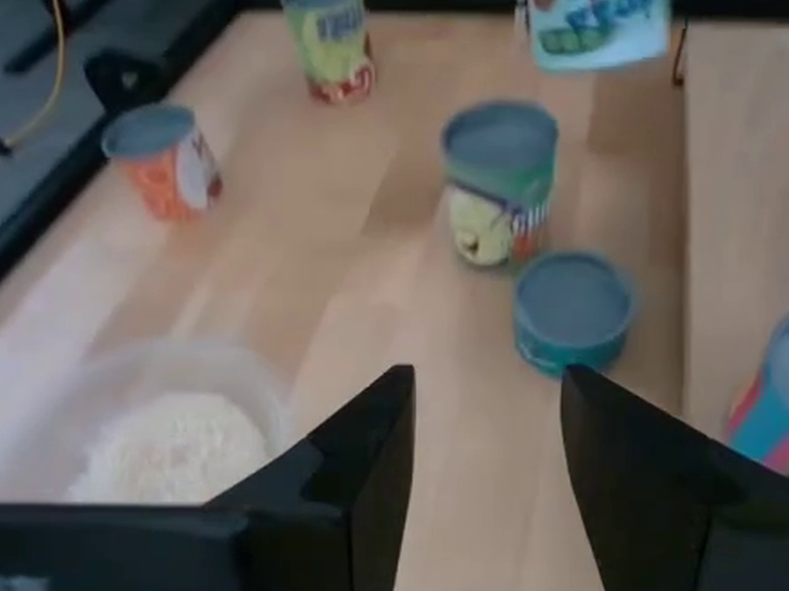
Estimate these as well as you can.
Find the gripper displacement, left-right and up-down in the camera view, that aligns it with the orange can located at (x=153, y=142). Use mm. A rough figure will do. left: 207 millimetres and up: 11 millimetres
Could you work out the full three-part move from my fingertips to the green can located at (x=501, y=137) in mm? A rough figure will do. right: 27 millimetres, up: 22 millimetres and forward: 235 millimetres
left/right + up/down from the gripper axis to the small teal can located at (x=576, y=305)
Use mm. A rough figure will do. right: 66 millimetres and down: 61 millimetres
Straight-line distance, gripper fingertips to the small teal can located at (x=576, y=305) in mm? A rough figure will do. 212 millimetres
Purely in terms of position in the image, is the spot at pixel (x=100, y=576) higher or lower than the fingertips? lower
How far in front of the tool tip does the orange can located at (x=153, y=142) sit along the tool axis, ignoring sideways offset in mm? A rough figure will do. 317 millimetres
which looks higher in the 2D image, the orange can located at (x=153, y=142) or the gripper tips the orange can located at (x=153, y=142)
